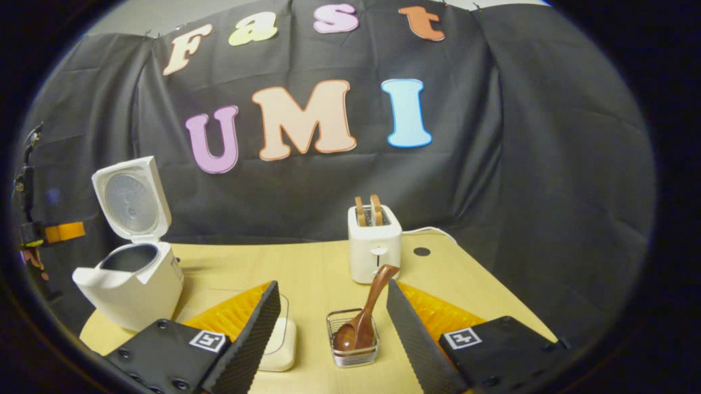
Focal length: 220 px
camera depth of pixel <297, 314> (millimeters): 404
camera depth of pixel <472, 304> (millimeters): 386
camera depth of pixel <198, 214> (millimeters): 772
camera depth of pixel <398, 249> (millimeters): 491
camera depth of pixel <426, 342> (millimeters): 69
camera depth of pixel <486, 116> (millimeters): 715
